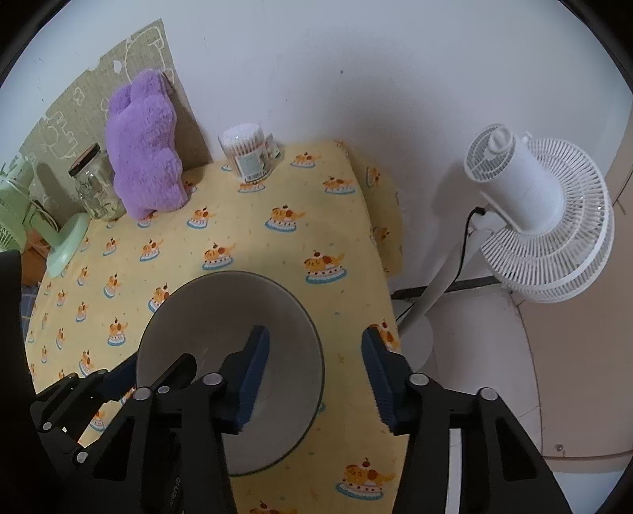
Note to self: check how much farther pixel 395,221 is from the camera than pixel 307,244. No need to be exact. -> 0.20 meters
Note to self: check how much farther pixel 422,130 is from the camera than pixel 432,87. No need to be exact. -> 0.07 meters
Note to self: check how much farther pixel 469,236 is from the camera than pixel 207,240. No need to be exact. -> 0.07 meters
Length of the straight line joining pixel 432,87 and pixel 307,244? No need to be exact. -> 0.32 meters
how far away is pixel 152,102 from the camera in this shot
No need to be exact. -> 0.20 meters
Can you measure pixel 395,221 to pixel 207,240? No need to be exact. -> 0.34 meters
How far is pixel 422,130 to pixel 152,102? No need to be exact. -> 0.41 meters
